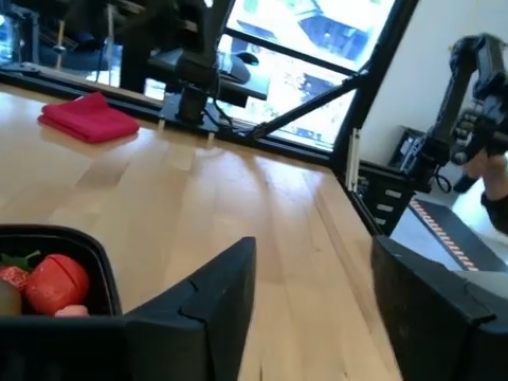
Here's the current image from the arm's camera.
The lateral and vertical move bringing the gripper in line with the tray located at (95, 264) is 17.1 cm to the left and 10.5 cm down.
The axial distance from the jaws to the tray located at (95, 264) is 16.3 cm.
